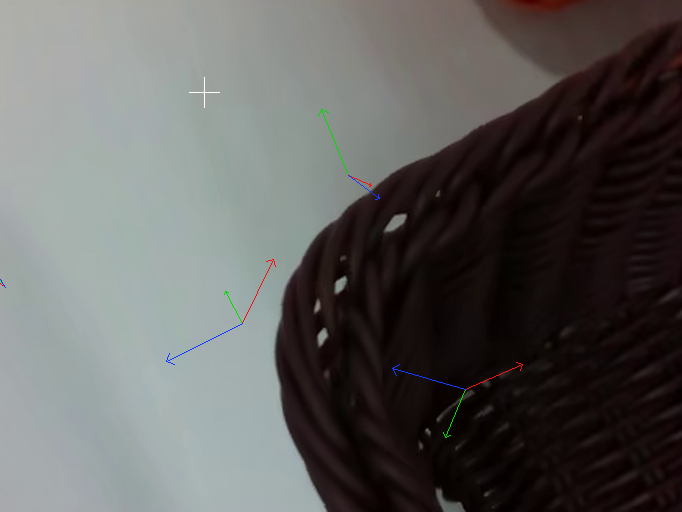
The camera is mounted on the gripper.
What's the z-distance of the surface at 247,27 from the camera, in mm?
293 mm
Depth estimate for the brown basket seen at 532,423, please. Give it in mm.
248 mm
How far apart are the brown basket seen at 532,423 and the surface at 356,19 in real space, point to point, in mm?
132 mm
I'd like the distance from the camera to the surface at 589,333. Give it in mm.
254 mm
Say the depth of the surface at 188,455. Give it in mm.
264 mm
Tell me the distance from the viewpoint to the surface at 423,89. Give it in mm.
287 mm
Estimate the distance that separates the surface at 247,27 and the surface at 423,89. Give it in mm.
58 mm
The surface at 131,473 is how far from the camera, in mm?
263 mm
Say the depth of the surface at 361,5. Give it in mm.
294 mm
